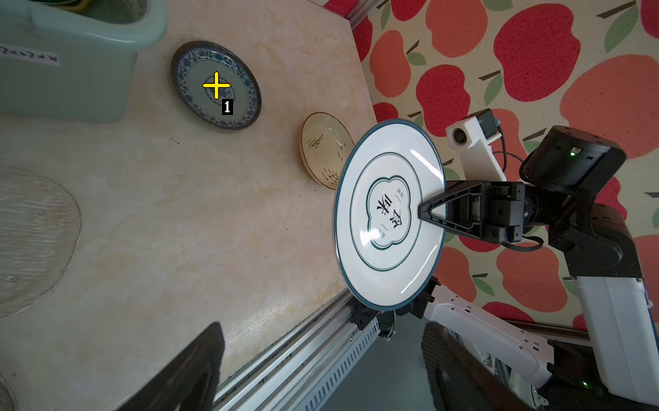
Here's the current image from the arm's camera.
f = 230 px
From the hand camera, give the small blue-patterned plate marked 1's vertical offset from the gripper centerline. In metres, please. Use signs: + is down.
-0.075
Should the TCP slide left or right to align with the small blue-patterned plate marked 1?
left
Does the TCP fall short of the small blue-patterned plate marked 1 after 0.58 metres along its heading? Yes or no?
No.
